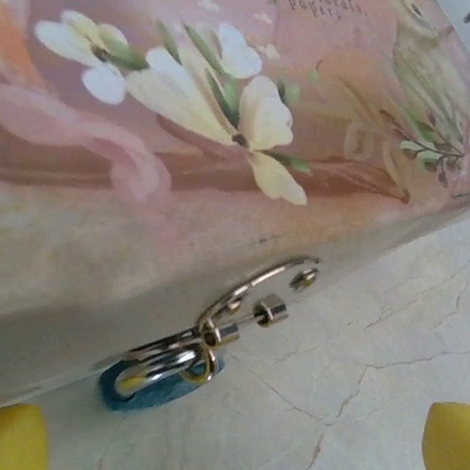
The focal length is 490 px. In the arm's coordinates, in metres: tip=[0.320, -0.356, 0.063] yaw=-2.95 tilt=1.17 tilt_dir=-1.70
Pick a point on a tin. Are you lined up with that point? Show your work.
Tin: at (213, 194)
Going straight down, the gripper lands at: (133, 466)
Gap right in the picture ≈ -0.029 m (measured parallel to the ground, though from here the point appears right of the landing spot)
Gap up in the picture ≈ 0.021 m
Picture right, in the arm's axes = (cos(yaw), sin(yaw)) = (cos(-2.95), sin(-2.95)) = (-0.982, -0.190)
Picture up, in the arm's axes = (-sin(yaw), cos(yaw)) = (0.190, -0.982)
Move = gap right × picture right + gap up × picture up = -0.029 × (-0.982, -0.190) + 0.021 × (0.190, -0.982) = (0.032, -0.015) m
Target = tip + move = (0.320, -0.356) + (0.032, -0.015) = (0.352, -0.371) m
Length of the move = √(0.032² + (-0.015)²) = 0.035 m
Lined up (within 0.02 m)? 0.035 ≥ 0.02, so no
